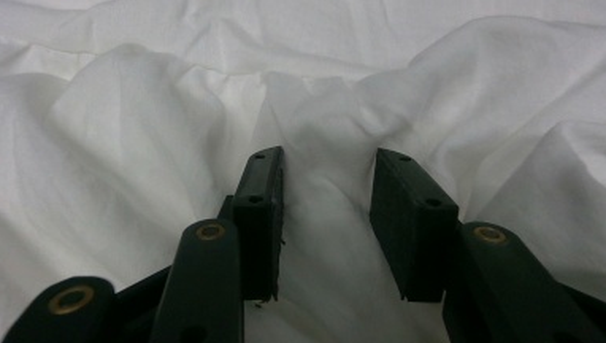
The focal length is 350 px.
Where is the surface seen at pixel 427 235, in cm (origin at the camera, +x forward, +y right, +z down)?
(7.6, 2.7, 1.4)

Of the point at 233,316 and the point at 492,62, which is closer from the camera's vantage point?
the point at 233,316

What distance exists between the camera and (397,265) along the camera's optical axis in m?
0.085

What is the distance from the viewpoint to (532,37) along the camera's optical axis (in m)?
0.148

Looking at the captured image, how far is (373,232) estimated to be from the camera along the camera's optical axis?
111 mm

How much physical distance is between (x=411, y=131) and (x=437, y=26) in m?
0.068

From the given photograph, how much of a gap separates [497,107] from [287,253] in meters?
0.099

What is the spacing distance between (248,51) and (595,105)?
0.475ft

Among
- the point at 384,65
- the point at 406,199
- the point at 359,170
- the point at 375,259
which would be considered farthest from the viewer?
the point at 384,65

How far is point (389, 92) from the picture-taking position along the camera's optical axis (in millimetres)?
139

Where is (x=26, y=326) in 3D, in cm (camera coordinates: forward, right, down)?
(5.1, -4.2, 2.3)

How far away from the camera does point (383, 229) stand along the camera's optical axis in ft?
0.317

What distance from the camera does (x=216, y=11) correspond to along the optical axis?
0.572ft

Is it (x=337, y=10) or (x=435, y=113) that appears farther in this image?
(x=337, y=10)

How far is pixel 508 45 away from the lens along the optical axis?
0.146 m

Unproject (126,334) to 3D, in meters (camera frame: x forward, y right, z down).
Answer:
(0.060, -0.031, 0.029)

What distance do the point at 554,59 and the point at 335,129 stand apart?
0.322 feet

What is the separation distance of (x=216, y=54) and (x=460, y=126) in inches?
4.55

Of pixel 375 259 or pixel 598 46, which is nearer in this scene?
pixel 375 259

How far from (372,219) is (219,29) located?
0.404 feet

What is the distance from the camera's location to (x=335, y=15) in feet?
0.557

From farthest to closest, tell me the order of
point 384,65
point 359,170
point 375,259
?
point 384,65, point 359,170, point 375,259

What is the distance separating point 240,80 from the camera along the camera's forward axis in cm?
16.2
